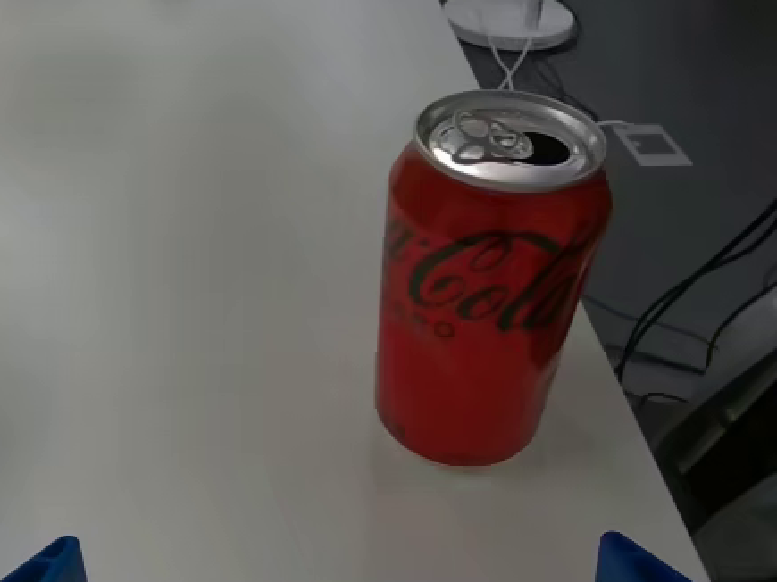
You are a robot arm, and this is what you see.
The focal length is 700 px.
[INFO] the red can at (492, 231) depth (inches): 7.4
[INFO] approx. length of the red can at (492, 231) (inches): 5.0
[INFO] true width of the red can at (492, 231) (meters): 0.062
